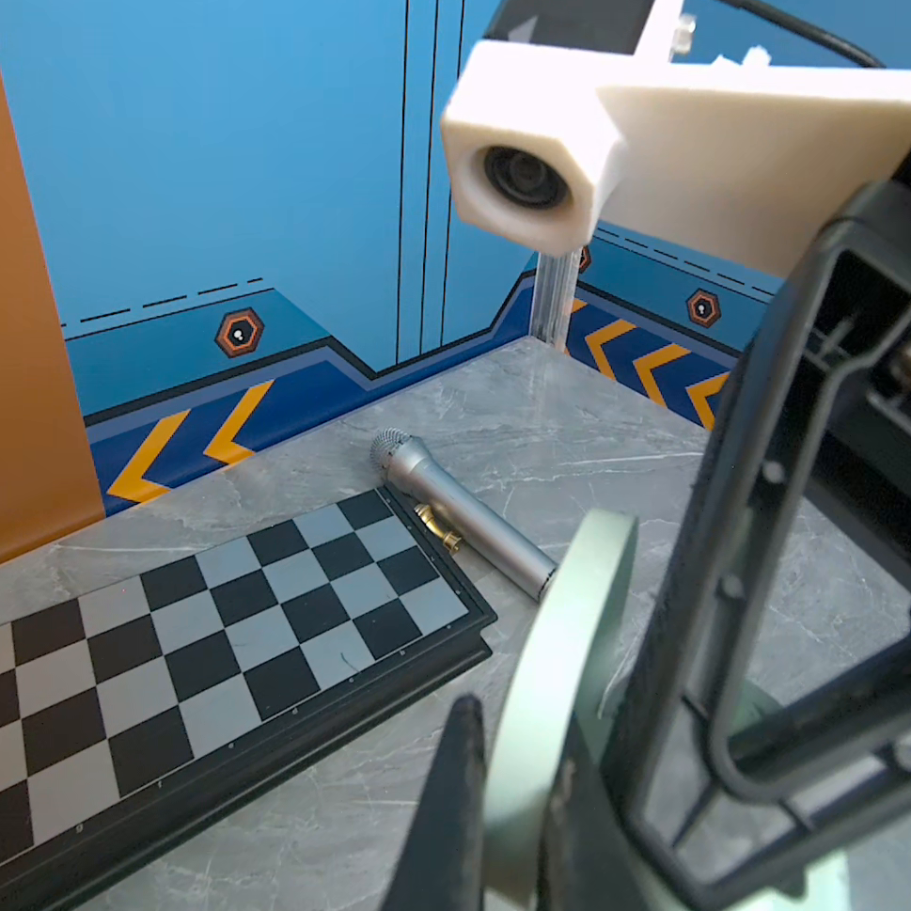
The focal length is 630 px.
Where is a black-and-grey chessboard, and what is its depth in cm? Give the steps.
Pixel: (117, 715)
Edge pixels: (88, 594), (216, 818)
Size in pixels = √((216 − 88)² + (818 − 594)²) = 258 px
Real size ≈ 15.8 cm
Distance from the camera = focal length × real size / size in pixels = 630 × 15.8 / 258 = 38.6 cm
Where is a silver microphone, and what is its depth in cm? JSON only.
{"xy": [417, 477], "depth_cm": 56.1}
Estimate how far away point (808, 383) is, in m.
0.09
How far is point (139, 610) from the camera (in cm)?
41.2
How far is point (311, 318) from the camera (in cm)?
63.7
